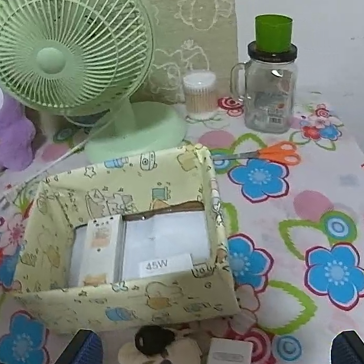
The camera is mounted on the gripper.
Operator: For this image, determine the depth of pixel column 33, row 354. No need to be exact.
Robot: ~30 cm.
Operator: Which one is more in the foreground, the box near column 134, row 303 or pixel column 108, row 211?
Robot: The box near column 134, row 303.
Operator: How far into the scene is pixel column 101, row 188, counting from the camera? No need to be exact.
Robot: ~36 cm.
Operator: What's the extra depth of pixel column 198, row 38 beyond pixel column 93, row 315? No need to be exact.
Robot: ~26 cm.
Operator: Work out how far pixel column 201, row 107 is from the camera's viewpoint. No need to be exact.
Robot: ~54 cm.
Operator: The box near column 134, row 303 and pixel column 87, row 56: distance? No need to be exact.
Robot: ~26 cm.
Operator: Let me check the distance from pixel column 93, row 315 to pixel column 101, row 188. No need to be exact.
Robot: ~15 cm.
